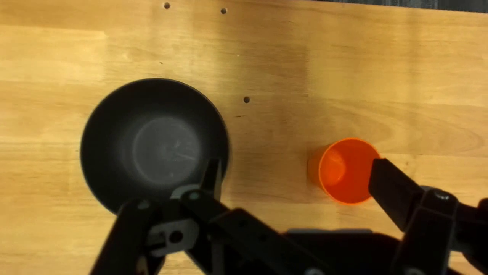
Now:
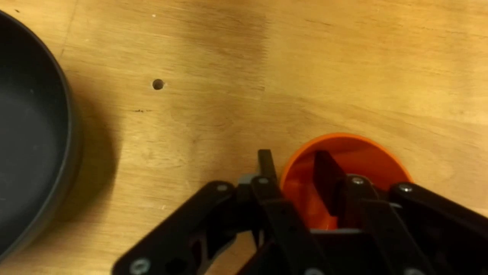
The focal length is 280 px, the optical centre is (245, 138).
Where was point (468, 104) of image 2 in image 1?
[436, 91]
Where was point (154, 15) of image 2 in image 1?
[238, 55]
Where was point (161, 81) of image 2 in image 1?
[248, 98]
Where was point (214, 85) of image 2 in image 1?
[278, 96]
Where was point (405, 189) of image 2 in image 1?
on the gripper
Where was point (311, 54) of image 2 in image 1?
[335, 69]
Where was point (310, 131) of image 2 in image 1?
[336, 119]
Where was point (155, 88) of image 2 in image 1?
[245, 102]
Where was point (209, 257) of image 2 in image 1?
on the gripper
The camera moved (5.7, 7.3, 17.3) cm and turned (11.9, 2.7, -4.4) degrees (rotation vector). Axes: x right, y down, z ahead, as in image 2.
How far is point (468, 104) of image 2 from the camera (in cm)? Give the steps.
In image 1: (436, 91)
Lens distortion: small
Corrected for the turn = (436, 91) rotated by (-11.9, -2.7, 4.4) degrees = (417, 164)
Shift in y = 164 − 104 = 60 px
Pixels from centre = 164 − 138 = 26 px
Depth = (focal length × move down − pixels from centre × move ahead) / shift = (280 × 7.3 − 26 × 17.3) / 60 = (2044 − 449.8) / 60 = 1594.2 / 60 = 26.6 cm
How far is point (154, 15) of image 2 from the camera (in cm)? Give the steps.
In image 1: (238, 55)
Lens distortion: small
Corrected for the turn = (238, 55) rotated by (-11.9, -2.7, 4.4) degrees = (229, 115)
Shift in y = 115 − 15 = 100 px
Pixels from centre = 115 − 138 = -23 px
Depth = (focal length × move down − pixels from centre × move ahead) / shift = (280 × 7.3 − (-23) × 17.3) / 100 = (2044 − (-397.9)) / 100 = 2441.9 / 100 = 24.4 cm
